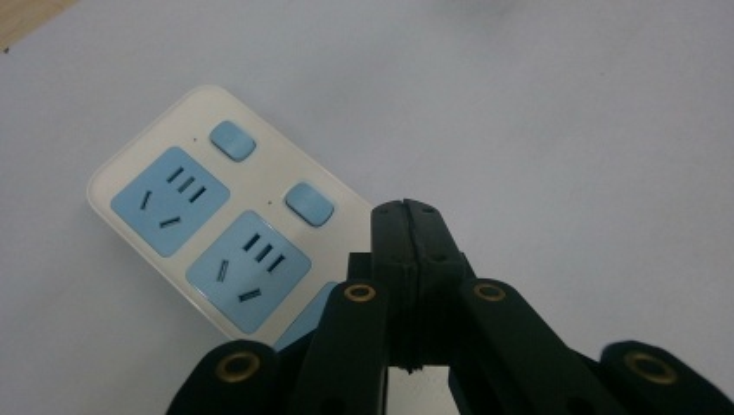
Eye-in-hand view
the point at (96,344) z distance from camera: 156 millimetres
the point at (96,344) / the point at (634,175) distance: 261 millimetres
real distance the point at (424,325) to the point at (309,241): 73 millimetres
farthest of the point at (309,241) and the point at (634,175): the point at (634,175)
